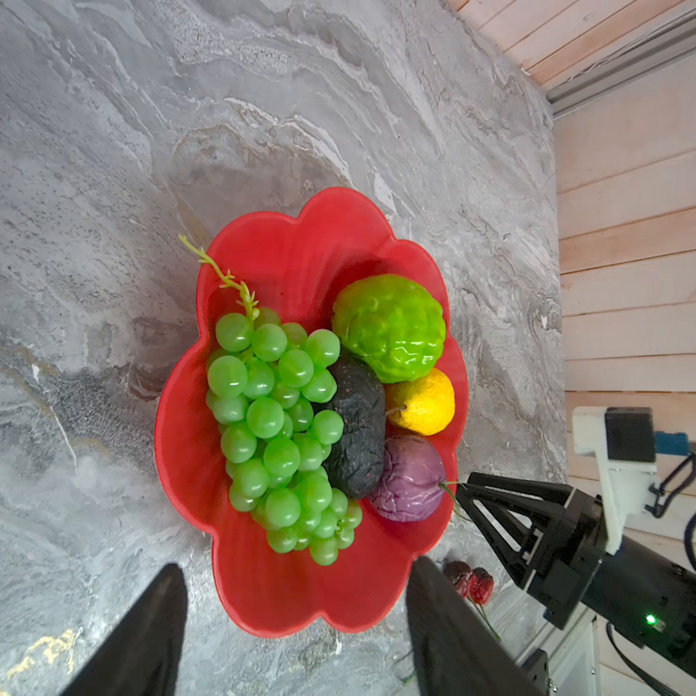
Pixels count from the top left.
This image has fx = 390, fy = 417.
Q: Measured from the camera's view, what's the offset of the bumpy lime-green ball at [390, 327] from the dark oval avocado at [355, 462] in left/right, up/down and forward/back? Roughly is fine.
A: Right by 2 centimetres; up by 8 centimetres; back by 0 centimetres.
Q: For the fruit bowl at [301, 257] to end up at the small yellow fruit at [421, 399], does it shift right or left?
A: Right.
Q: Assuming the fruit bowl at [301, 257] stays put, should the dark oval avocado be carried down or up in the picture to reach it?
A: Up.
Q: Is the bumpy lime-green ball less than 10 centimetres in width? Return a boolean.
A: True
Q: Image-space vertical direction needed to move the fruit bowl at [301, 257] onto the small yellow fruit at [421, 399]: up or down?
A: Down.
